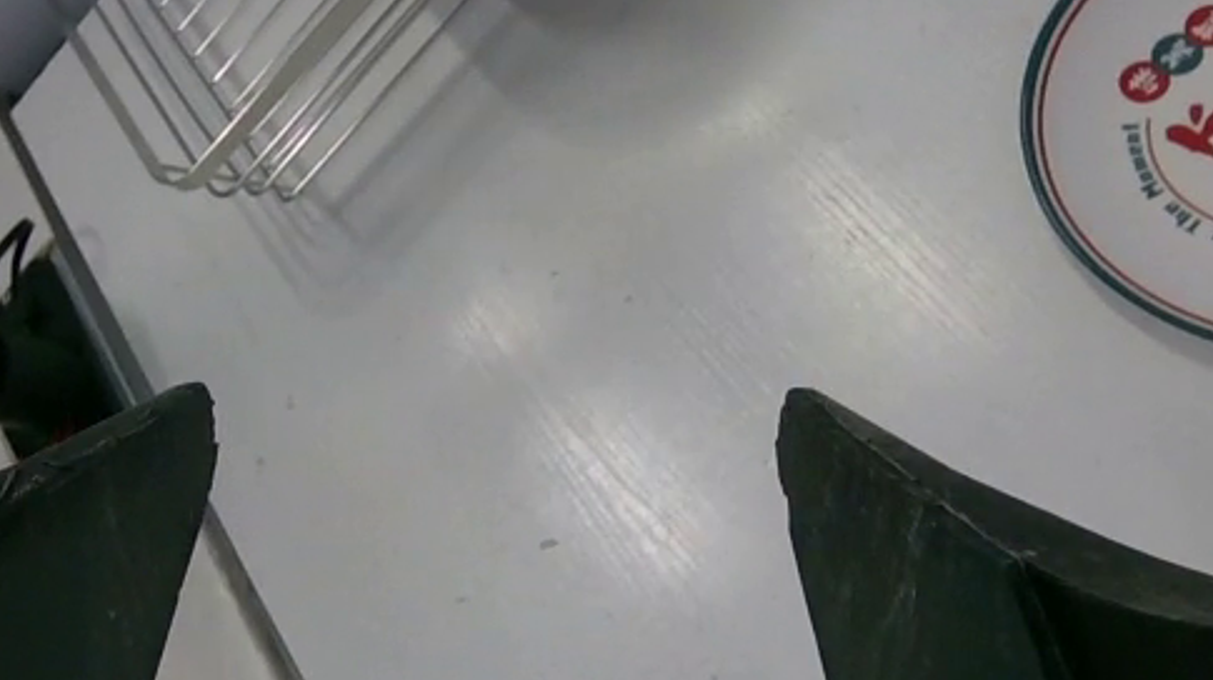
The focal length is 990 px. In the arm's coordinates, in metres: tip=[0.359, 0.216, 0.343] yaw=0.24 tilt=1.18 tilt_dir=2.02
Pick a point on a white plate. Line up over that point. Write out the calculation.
White plate: at (1166, 78)
Going straight down, the gripper lands at: (863, 496)
Gap right in the picture ≈ 0.137 m
Gap up in the picture ≈ 0.168 m
Picture right, in the arm's axes = (cos(yaw), sin(yaw)) = (cos(0.24), sin(0.24)) = (0.971, 0.238)
Picture up, in the arm's axes = (-sin(yaw), cos(yaw)) = (-0.238, 0.971)
Move = gap right × picture right + gap up × picture up = 0.137 × (0.971, 0.238) + 0.168 × (-0.238, 0.971) = (0.093, 0.196) m
New position = tip + move = (0.359, 0.216) + (0.093, 0.196) = (0.452, 0.412) m
Length of the move = √(0.093² + 0.196²) = 0.217 m
Lined up to begin with (within 0.02 m)? 0.217 ≥ 0.02, so no
